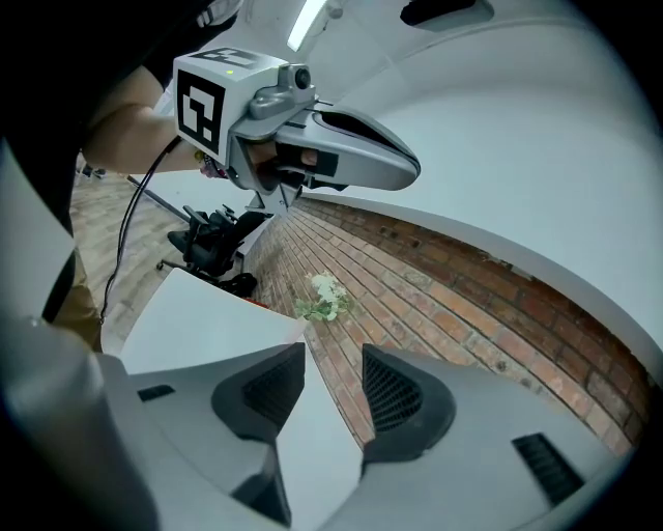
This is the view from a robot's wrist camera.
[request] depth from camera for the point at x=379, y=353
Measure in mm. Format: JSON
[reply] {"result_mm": 64}
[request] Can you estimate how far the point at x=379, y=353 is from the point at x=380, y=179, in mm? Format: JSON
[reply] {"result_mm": 123}
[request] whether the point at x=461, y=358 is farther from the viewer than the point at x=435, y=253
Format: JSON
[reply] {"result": false}
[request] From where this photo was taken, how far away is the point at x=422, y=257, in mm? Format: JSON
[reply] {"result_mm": 518}
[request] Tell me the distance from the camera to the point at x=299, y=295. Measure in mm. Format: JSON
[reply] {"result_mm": 876}
